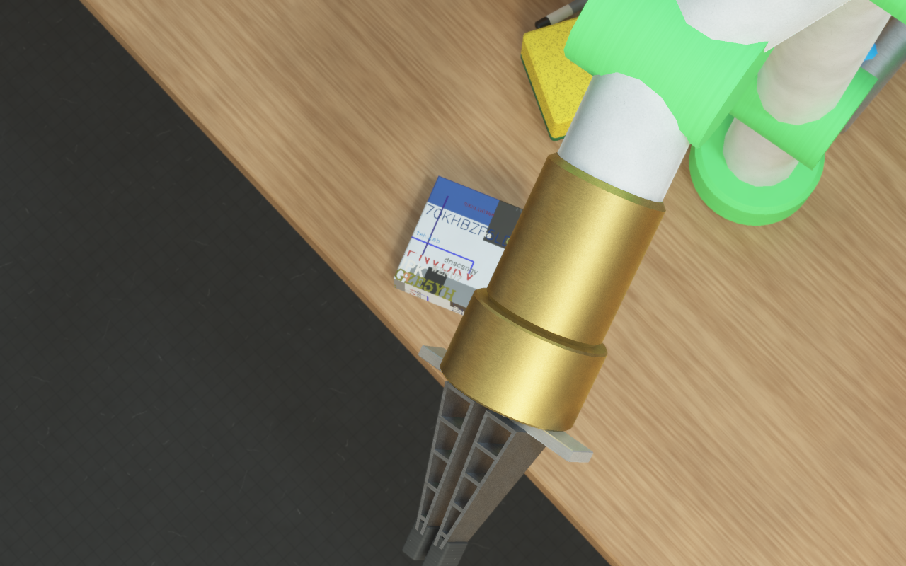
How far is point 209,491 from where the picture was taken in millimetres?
2092

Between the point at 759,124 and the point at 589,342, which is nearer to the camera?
the point at 589,342

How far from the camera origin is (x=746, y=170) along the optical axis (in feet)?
3.79

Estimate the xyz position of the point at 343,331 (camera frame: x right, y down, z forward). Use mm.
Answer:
(-139, 62, 2147)

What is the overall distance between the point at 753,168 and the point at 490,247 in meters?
0.19

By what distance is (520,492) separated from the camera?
2098mm

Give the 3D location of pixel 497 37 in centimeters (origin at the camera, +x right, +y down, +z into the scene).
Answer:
(3.2, -18.0, 123.6)

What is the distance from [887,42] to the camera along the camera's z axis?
1.21 metres

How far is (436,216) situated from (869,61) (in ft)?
1.09

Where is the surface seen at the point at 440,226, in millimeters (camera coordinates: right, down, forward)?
(-9, -39, 1170)

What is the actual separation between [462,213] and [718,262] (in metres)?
0.19

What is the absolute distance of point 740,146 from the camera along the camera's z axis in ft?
3.71

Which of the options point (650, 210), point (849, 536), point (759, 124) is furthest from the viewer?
point (849, 536)

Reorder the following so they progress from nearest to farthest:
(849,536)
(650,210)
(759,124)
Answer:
(650,210)
(759,124)
(849,536)

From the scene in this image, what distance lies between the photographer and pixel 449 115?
1220mm

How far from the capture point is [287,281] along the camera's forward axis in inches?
85.14

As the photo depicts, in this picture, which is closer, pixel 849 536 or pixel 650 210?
pixel 650 210

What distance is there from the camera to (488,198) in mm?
1176

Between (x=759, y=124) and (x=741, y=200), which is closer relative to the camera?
(x=759, y=124)

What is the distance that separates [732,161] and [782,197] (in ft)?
0.15

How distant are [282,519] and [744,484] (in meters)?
1.03

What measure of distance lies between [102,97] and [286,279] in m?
0.35

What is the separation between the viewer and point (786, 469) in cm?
115.8
